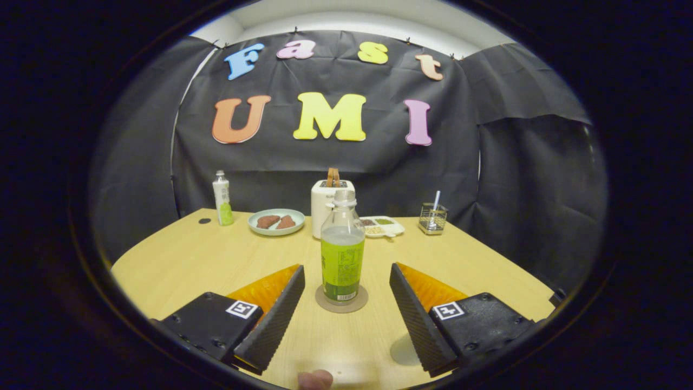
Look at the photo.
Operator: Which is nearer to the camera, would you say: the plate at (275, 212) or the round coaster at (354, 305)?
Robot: The round coaster, it seems.
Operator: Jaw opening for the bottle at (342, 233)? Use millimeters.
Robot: Somewhere near 55 mm.
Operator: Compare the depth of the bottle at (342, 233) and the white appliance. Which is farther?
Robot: It's the white appliance.
